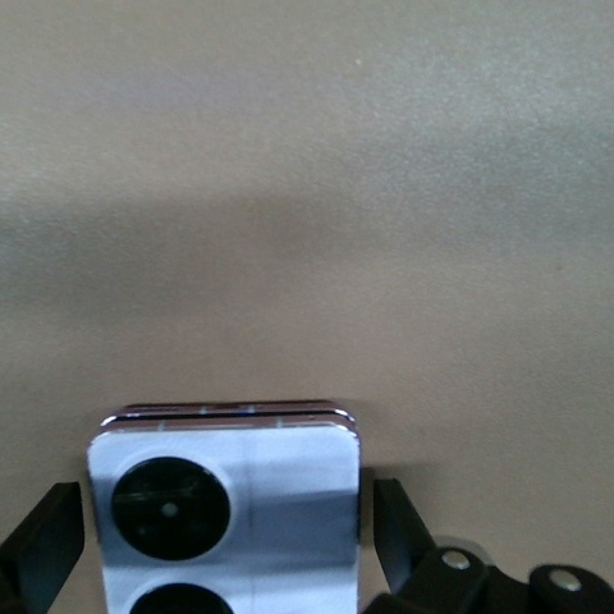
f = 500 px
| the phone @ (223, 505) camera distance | 5.2 inches |
